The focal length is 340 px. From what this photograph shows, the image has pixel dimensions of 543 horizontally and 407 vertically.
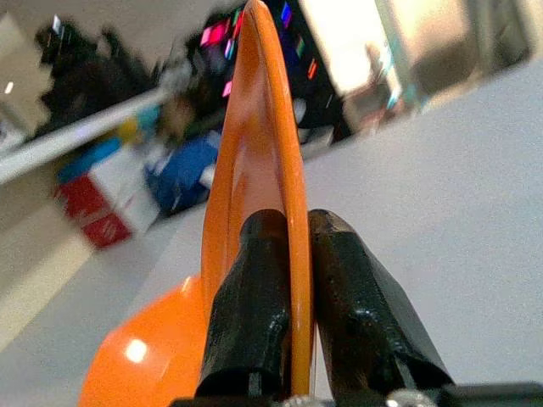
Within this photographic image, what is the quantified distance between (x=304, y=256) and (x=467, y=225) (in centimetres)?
33.3

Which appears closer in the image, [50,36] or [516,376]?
[516,376]

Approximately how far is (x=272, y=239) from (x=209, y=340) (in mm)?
24

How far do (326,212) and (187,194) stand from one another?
830 mm

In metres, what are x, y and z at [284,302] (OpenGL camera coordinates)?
(0.002, -0.019, -0.063)

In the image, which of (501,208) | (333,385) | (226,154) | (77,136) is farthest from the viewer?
(77,136)

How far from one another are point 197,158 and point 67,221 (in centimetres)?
39.3

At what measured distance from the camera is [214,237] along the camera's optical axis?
8.23 inches

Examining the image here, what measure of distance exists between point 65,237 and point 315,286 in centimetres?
100.1

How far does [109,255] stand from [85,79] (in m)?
0.512

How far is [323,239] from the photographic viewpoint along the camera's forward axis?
75 millimetres

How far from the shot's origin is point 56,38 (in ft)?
3.426

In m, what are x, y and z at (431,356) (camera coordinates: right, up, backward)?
(0.029, -0.028, -0.062)

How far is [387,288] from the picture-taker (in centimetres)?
6.4

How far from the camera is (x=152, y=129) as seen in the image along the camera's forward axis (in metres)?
1.126

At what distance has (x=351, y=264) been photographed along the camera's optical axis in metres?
0.067

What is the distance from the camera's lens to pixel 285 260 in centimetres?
7.1

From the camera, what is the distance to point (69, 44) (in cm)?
106.1

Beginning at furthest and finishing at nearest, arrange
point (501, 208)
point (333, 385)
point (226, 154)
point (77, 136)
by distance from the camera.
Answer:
point (77, 136), point (501, 208), point (226, 154), point (333, 385)

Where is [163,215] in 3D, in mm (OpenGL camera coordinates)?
(-301, -42, -956)

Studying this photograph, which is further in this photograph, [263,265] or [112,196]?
[112,196]

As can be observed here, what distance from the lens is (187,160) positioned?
2.954 feet

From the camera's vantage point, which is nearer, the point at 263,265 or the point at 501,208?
the point at 263,265
